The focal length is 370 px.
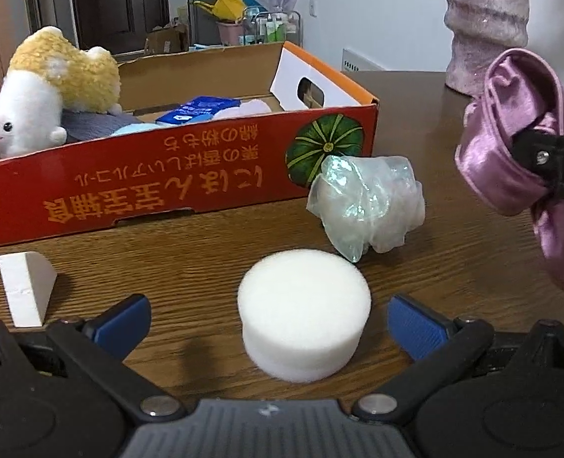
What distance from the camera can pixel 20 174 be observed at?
19.4cm

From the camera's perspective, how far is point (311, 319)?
0.151m

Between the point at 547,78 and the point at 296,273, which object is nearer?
the point at 547,78

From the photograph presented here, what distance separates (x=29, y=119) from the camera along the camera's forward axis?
20.6 cm

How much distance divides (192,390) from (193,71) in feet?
1.172

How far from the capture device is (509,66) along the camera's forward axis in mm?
119

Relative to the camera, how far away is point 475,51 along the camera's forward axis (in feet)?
1.463

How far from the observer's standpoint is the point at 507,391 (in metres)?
0.058

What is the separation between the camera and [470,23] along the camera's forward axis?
41.6 centimetres

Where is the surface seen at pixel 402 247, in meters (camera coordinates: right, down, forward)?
(0.079, 0.012, 0.234)

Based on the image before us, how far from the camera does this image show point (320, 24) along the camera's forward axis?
1557mm

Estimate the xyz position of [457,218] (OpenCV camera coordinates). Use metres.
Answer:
(0.132, -0.006, 0.258)

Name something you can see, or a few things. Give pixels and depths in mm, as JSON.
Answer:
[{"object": "red box", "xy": [153, 176], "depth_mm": 227}, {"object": "round white foam puck", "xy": [304, 321], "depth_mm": 150}]

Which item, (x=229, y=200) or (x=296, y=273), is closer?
(x=296, y=273)

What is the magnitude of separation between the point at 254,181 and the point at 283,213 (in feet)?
0.097

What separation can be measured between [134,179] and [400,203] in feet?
0.529

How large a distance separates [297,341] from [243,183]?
13.5cm

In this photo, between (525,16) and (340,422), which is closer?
(340,422)
